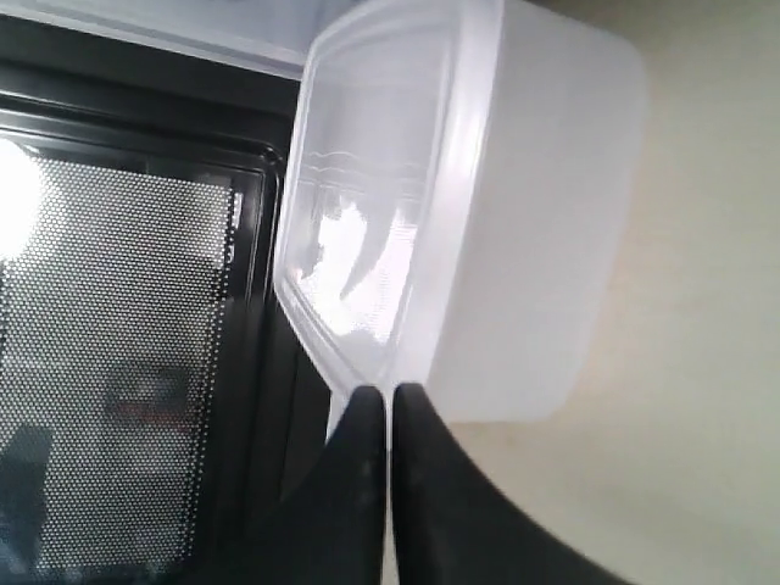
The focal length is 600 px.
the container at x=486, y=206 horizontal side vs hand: Right.
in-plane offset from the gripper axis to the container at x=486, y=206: Right: 2.6 cm; up: 3.3 cm.
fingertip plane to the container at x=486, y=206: 4.5 cm.
